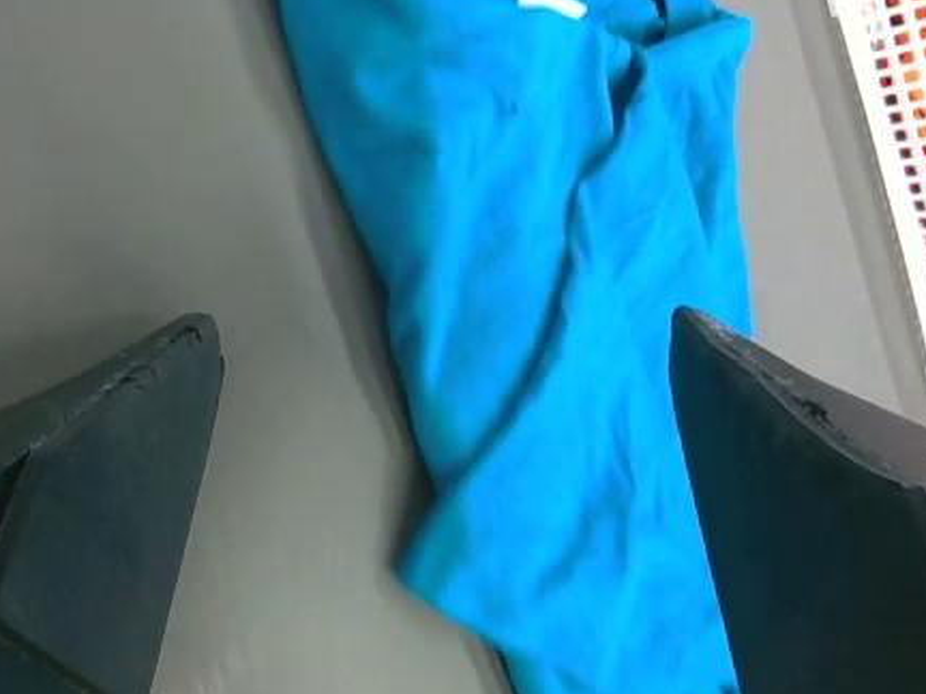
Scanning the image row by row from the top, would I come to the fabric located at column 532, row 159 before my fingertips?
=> yes
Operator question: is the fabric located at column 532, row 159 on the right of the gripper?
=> yes
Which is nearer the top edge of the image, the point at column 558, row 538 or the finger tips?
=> the finger tips
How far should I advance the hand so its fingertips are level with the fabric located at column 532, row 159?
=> 61 mm
